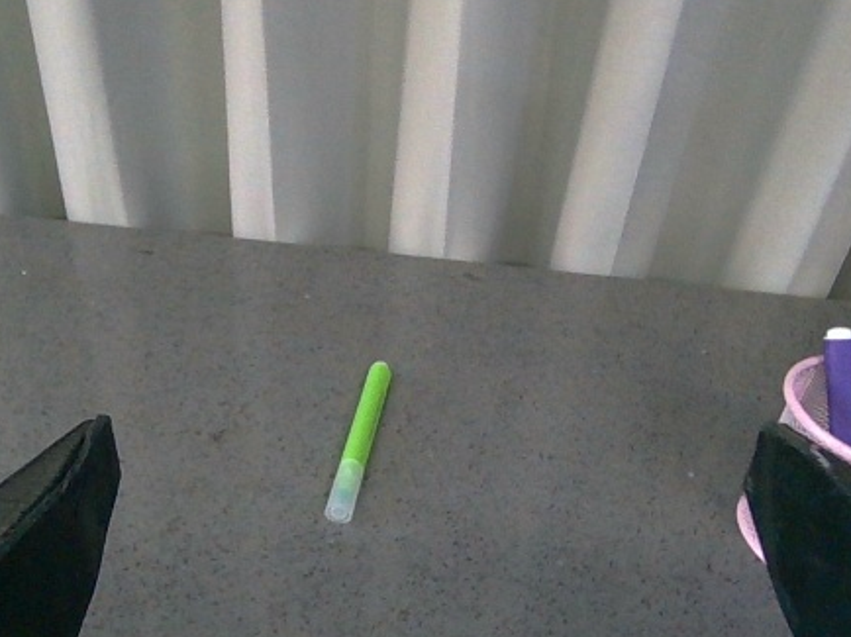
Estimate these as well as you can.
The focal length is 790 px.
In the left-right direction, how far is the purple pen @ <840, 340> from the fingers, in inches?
9.8 in right.
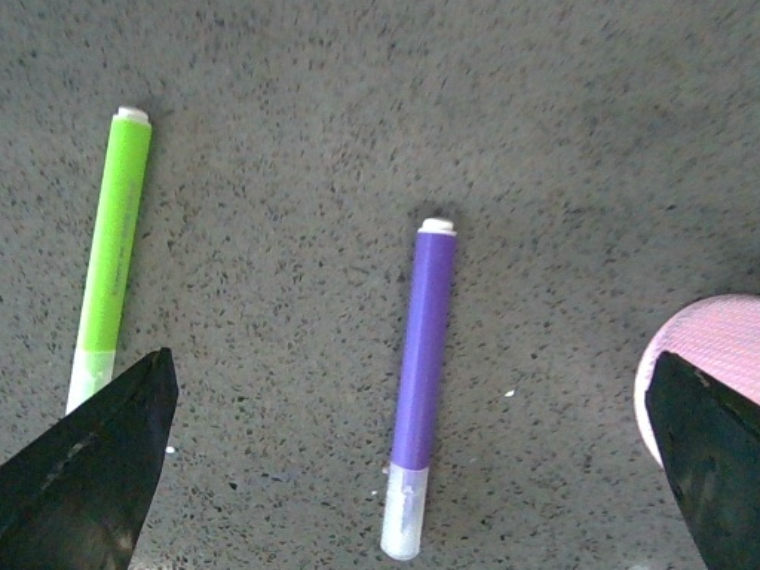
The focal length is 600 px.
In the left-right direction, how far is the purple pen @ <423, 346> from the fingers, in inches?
0.7 in right.
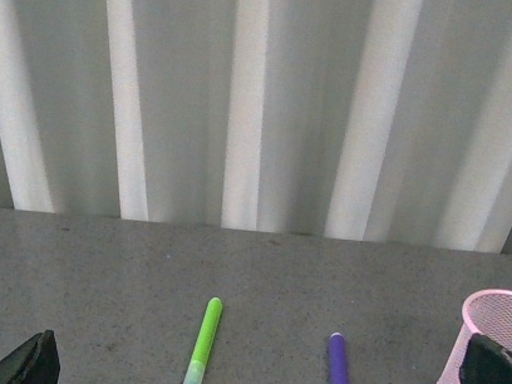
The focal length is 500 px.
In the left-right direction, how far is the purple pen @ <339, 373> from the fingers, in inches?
4.4 in right.
